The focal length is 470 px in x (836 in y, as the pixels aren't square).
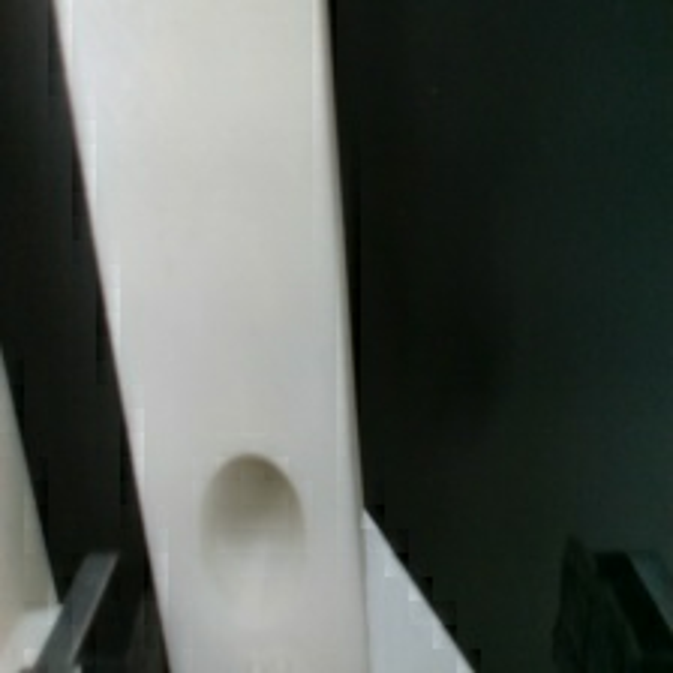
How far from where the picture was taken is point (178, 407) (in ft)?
0.294
